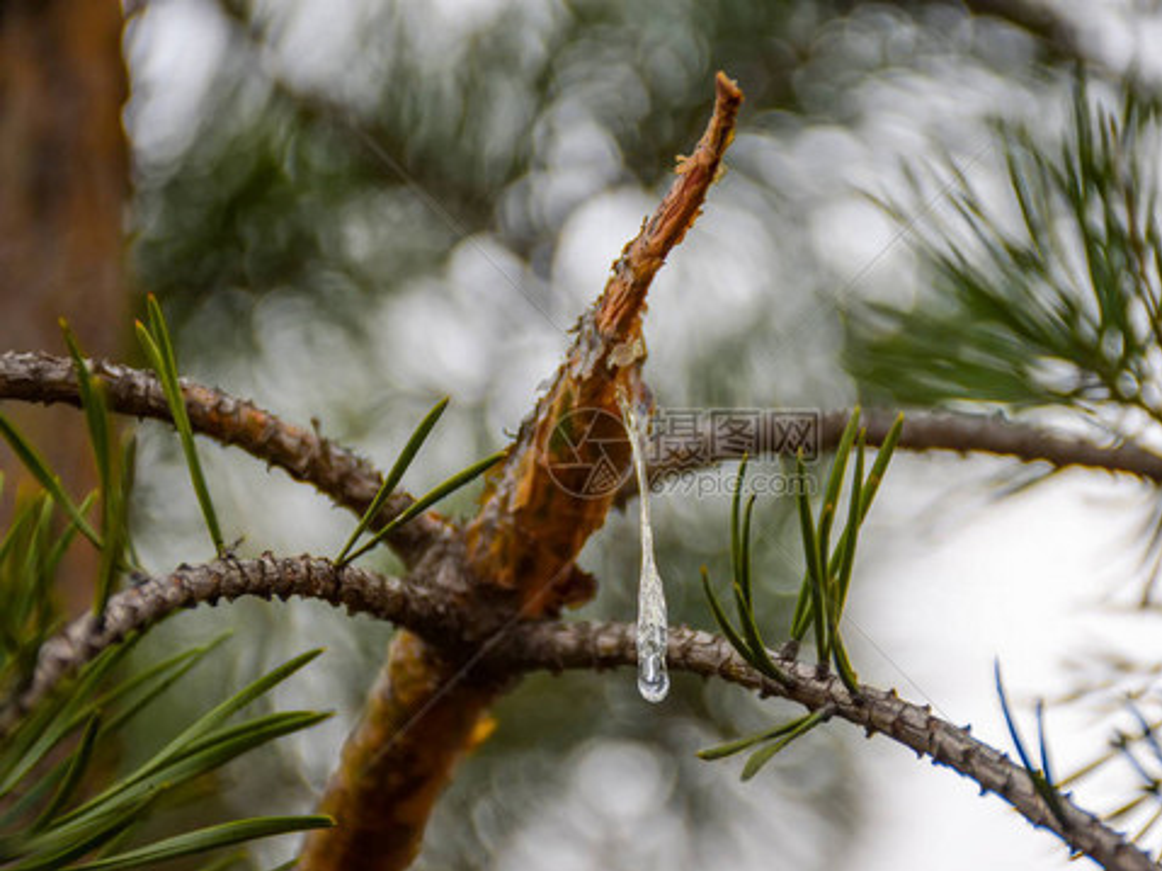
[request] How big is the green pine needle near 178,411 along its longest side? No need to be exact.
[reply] Approximately 42 mm.
